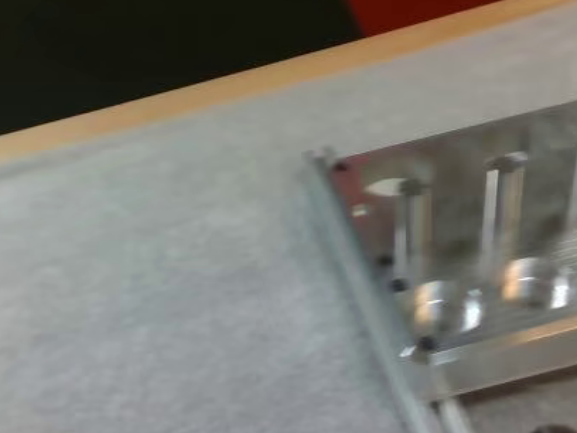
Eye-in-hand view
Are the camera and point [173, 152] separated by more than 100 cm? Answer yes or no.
no

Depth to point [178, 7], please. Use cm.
106.4 cm

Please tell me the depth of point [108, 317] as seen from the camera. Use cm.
57.6 cm

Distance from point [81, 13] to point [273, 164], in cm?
46.1 cm

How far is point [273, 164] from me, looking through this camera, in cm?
68.6 cm

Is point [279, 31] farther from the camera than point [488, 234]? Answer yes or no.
yes

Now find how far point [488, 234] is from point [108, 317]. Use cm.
25.4 cm

